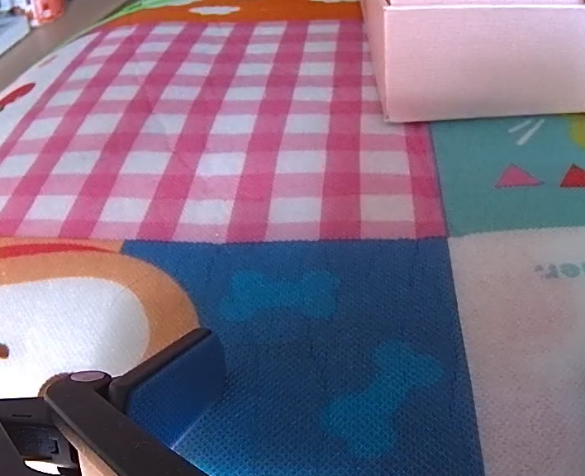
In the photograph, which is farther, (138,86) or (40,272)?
(138,86)

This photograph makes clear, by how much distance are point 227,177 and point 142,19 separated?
0.195m

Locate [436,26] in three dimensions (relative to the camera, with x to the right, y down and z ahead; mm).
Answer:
(52, -79, 218)

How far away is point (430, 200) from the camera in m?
0.207

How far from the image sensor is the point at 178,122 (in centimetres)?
26.1

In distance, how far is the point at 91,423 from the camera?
86 millimetres

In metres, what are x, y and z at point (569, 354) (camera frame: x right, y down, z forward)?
(0.071, 0.032, 0.150)

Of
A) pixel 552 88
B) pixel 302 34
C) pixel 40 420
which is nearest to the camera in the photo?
pixel 40 420

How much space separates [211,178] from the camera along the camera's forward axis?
22.8cm

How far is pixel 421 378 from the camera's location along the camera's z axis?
6.00 inches

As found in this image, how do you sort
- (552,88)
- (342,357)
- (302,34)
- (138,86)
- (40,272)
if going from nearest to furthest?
1. (342,357)
2. (40,272)
3. (552,88)
4. (138,86)
5. (302,34)

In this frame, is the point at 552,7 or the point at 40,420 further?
the point at 552,7

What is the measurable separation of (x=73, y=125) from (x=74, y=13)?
3.854ft

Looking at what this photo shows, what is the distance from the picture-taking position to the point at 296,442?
142 mm

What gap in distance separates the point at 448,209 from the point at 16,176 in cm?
17.2

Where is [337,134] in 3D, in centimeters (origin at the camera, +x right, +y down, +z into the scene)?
(1.8, -4.1, 24.5)

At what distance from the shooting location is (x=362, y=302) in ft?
0.574

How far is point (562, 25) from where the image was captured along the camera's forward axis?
21.3 cm

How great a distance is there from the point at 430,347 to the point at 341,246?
0.048 m

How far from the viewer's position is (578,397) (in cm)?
13.9

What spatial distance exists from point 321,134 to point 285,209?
0.049 meters

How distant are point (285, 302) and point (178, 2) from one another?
0.935 feet
